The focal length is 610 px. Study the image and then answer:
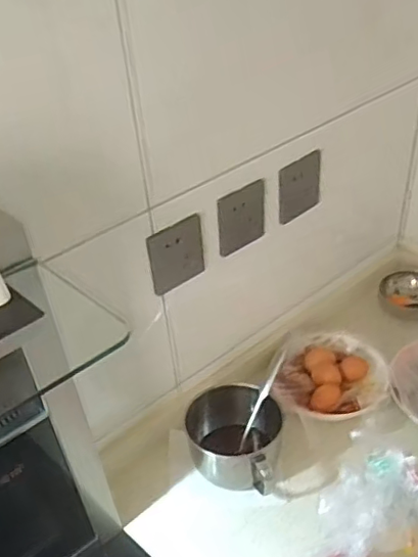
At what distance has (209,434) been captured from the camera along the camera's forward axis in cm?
89.4

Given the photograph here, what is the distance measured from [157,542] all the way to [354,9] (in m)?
0.911

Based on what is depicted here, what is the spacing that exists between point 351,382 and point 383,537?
1.091 ft

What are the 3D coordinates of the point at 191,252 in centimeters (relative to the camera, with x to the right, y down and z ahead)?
(-2.1, -2.6, 86.2)

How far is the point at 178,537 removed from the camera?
83.0 centimetres

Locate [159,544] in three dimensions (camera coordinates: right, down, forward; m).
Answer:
(-0.071, 0.382, 0.823)

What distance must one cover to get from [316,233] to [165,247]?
0.466 m

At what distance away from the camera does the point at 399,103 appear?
1161 millimetres

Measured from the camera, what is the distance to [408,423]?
0.953 metres

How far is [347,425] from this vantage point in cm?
94.5

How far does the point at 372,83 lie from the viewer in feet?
3.806

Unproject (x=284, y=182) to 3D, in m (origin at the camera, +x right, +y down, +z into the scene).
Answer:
(0.117, -0.132, 0.971)

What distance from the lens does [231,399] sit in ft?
2.937

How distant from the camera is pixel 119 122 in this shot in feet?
2.431

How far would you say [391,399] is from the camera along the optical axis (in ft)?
3.124
